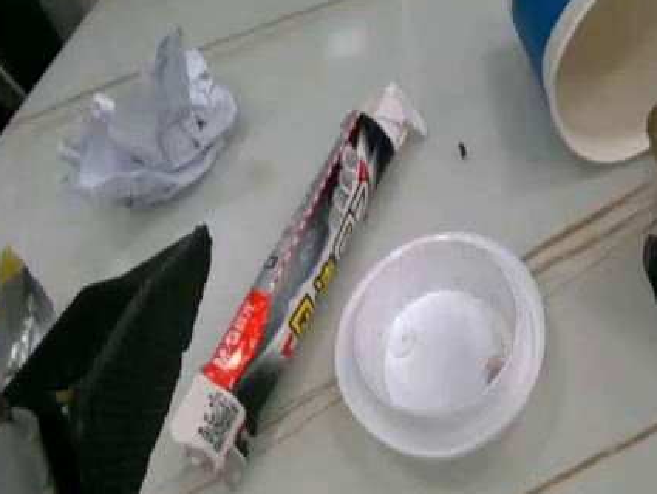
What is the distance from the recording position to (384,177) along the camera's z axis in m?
0.318

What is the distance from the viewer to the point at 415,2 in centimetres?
43.7

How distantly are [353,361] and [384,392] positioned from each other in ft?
0.057

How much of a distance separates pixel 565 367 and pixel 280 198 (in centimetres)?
19.5

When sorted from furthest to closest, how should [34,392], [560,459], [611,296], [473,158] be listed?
1. [473,158]
2. [611,296]
3. [560,459]
4. [34,392]

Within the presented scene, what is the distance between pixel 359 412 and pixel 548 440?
0.078 meters

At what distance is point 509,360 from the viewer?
0.202 metres

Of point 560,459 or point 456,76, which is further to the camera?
point 456,76

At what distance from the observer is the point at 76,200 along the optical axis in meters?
0.418

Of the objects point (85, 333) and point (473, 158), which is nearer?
point (85, 333)

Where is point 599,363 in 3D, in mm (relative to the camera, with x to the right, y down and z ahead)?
(117, 38, 207)

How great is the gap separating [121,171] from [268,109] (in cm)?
11.7

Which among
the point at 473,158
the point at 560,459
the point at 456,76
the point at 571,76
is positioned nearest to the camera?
the point at 560,459

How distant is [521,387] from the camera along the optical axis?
0.198 meters

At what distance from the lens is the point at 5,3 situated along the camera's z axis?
158.1 cm

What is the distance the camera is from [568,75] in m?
0.258

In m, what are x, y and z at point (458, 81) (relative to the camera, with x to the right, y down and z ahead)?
(0.094, -0.089, 0.352)

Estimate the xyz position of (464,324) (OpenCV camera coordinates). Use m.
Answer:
(0.066, 0.028, 0.237)

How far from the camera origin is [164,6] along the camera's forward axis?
611 mm

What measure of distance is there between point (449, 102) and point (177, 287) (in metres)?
0.276

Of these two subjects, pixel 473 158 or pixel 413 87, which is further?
pixel 413 87

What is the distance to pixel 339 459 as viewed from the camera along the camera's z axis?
8.75 inches

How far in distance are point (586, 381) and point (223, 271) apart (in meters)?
0.208
